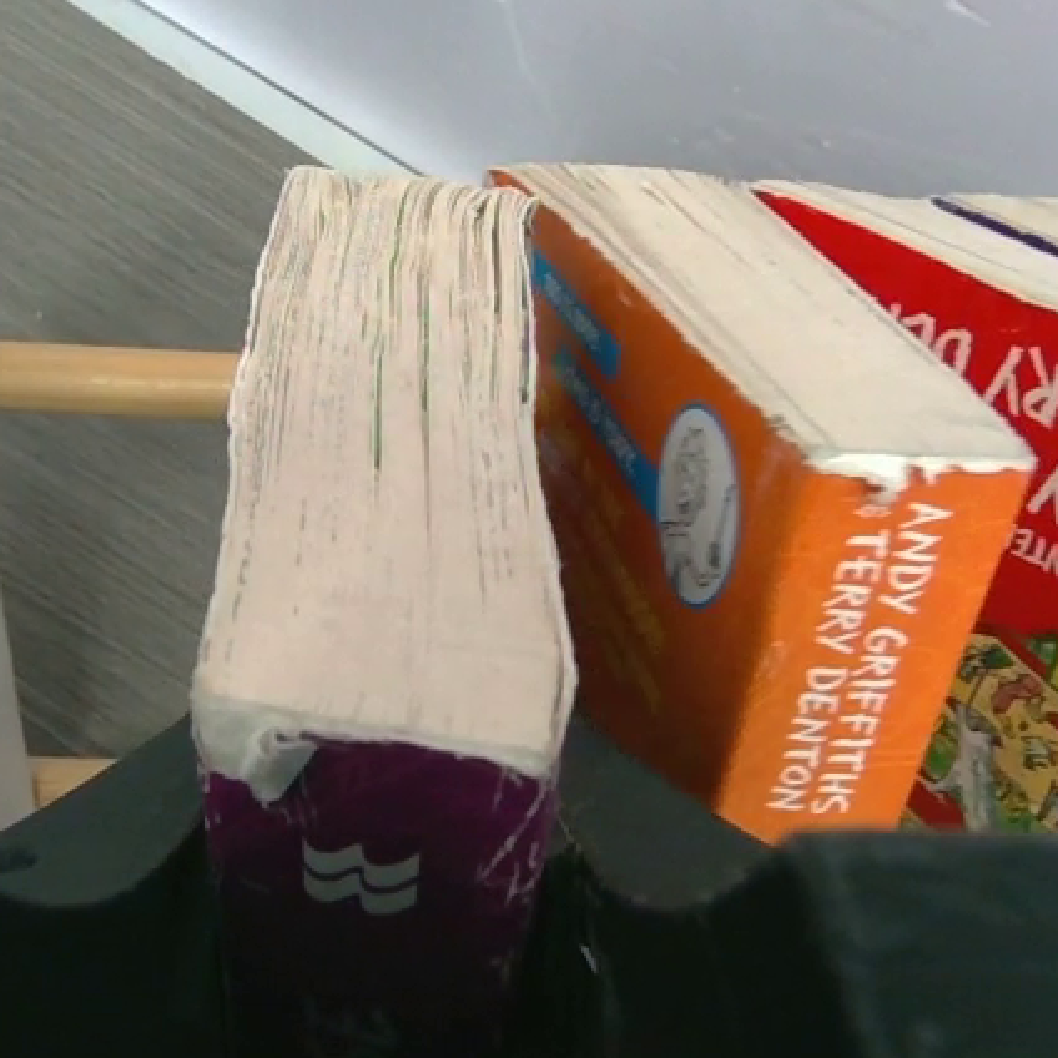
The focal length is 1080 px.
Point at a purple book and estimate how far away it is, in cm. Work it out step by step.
Pixel: (380, 674)
Opposite edges: (205, 627), (572, 675)
Apparent size = √((572 − 205)² + (675 − 627)²) = 370 px
Actual size ≈ 2.6 cm
Distance = focal length × actual size ÷ apparent size = 1080 × 2.6 ÷ 370 = 7.6 cm
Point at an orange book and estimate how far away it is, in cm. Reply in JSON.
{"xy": [784, 475], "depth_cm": 10.2}
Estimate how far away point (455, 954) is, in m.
0.079
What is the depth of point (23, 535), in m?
0.345
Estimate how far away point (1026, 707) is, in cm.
15.8
